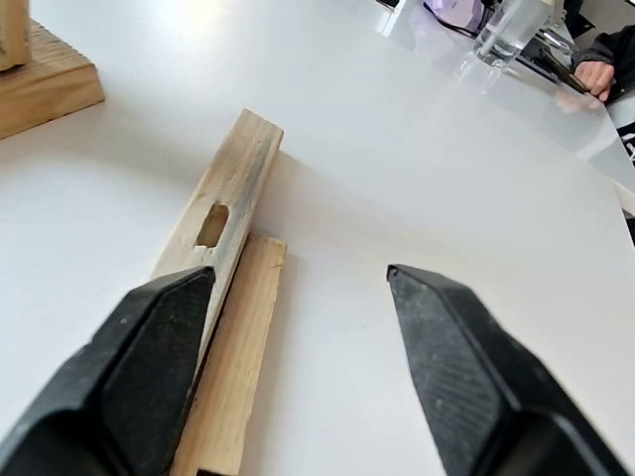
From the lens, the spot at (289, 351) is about 15 centimetres away.
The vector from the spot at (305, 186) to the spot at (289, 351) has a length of 12 centimetres.
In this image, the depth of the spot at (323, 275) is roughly 18 centimetres.
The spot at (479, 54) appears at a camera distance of 56 centimetres.
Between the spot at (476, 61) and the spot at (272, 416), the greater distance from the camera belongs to the spot at (476, 61).
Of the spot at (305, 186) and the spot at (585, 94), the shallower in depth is the spot at (305, 186).
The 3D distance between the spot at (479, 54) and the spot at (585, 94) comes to 34 centimetres.
